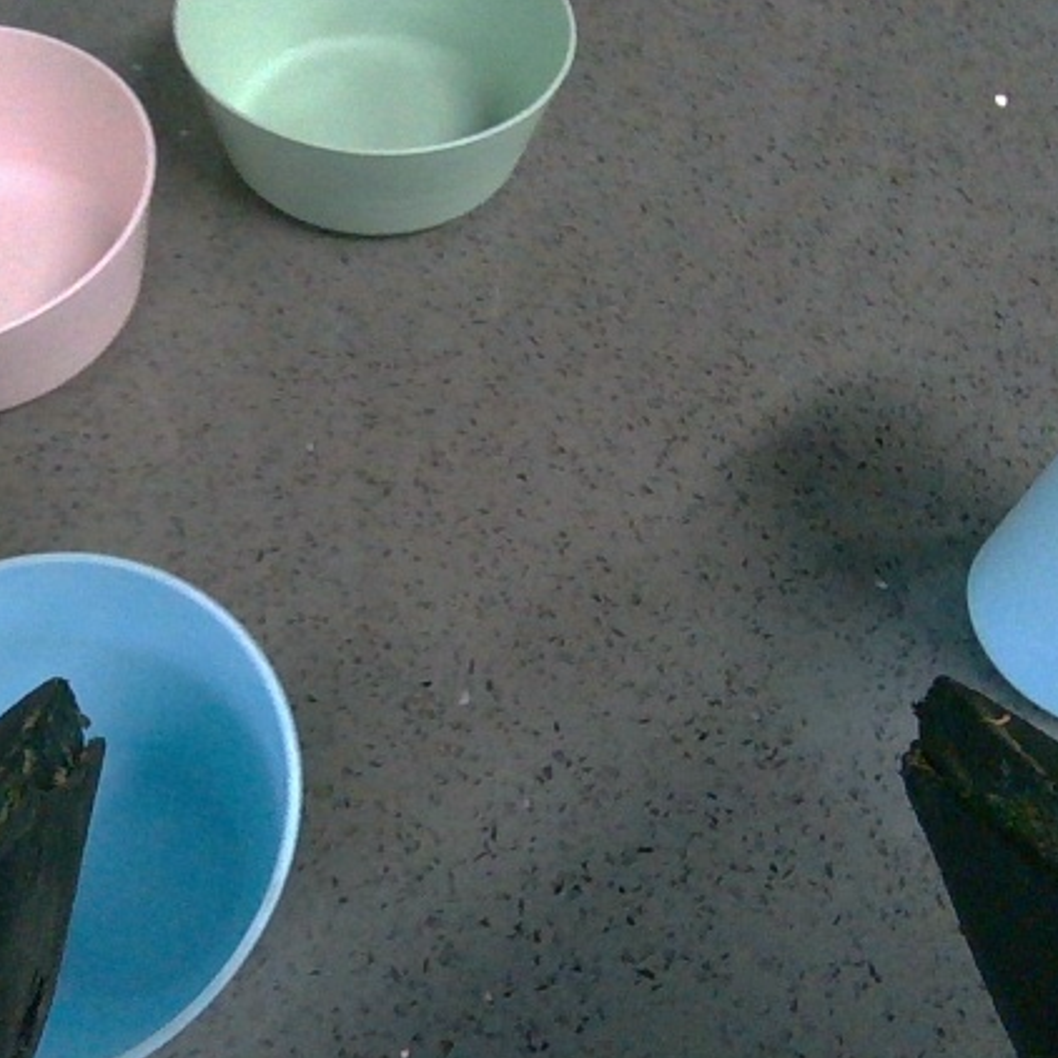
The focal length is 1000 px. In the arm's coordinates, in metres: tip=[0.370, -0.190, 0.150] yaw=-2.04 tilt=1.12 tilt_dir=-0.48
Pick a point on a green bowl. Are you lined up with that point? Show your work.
Green bowl: pixel (374, 48)
Going straight down, the gripper lands at: (401, 933)
Offset right in the picture ≈ -0.014 m
Offset up in the picture ≈ 0.286 m
Picture right, in the arm's axes = (cos(yaw), sin(yaw)) = (cos(-2.04), sin(-2.04)) = (-0.452, -0.892)
Picture up, in the arm's axes = (-sin(yaw), cos(yaw)) = (0.892, -0.452)
Move = offset right * picture right + offset up * picture up = -0.014 * (-0.452, -0.892) + 0.286 * (0.892, -0.452) = (0.261, -0.117) m
Target = tip + move = (0.370, -0.190) + (0.261, -0.117) = (0.631, -0.307) m
Distance to move = sqrt(0.261^2 + (-0.117)^2) = 0.286 m
Lined up (within 0.02 m)? 0.286 >= 0.02, so no
